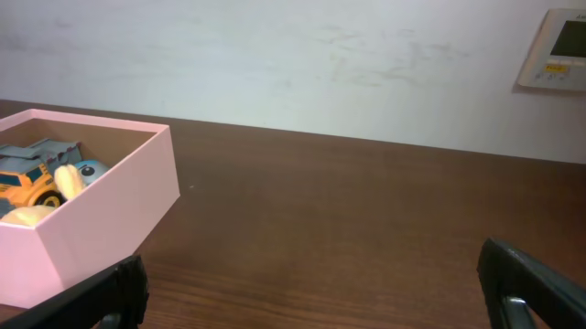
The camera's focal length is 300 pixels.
1. in the picture how much farther away the spot at (69, 100) is than the spot at (484, 105)
In centimetres, please. Number only.
10.6
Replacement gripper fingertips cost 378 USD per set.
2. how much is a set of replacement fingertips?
A set costs 378 USD.
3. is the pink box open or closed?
It's open at the top.
4. Is the gap between the camera and the wall panel located at (556, 50) smaller than 23 centimetres? Yes or no?
no
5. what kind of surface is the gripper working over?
A dark brown, wood-look surface.
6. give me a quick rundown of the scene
A pink box with toys in it, including an orange and grey toy vehicle, sits at the left on a dark brown surface. Most of the surface is clear, with a pale scuffed wall behind it and a white control unit with a screen at the upper right. Black gripper fingers show at the bottom corners.
7. camera to the container located at (101, 210) distance pls
In centimetres, please. Number only.
25.8
